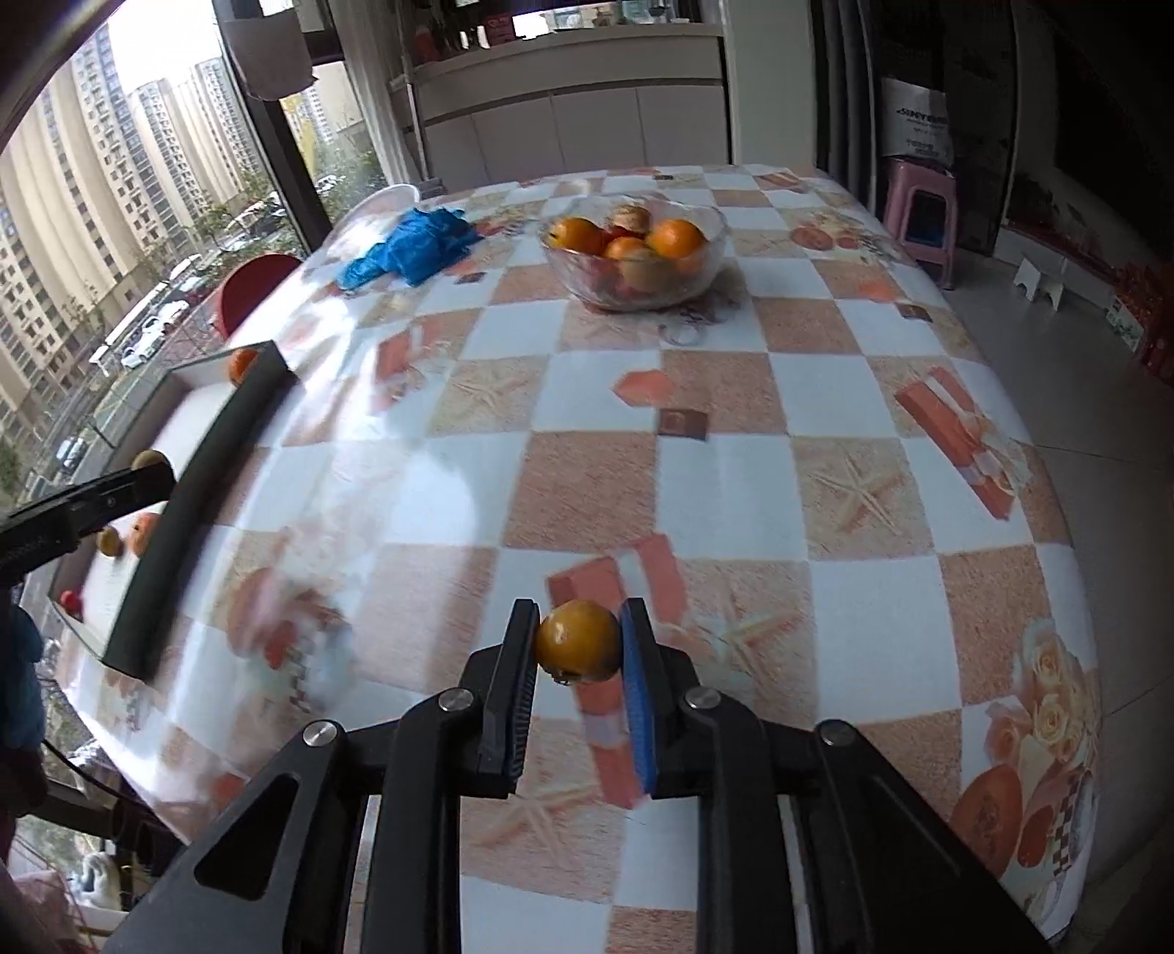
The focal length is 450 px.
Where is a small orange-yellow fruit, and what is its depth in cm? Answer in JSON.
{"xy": [577, 643], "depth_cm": 10.6}
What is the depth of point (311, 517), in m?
0.217
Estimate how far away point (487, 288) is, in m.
0.325
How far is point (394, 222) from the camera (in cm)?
51.5
